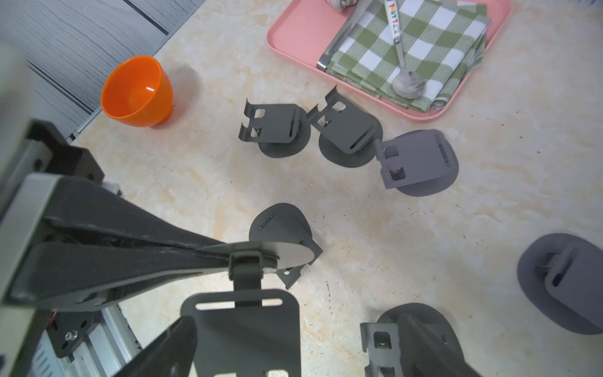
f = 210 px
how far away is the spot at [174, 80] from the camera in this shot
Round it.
about 40 centimetres

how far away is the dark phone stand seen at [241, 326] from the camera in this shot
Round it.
about 10 centimetres

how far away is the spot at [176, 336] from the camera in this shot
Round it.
about 8 centimetres

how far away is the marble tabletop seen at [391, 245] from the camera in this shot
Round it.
about 25 centimetres

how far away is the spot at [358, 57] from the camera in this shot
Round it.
about 30 centimetres

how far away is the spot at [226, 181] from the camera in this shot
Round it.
about 32 centimetres

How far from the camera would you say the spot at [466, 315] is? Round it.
about 22 centimetres

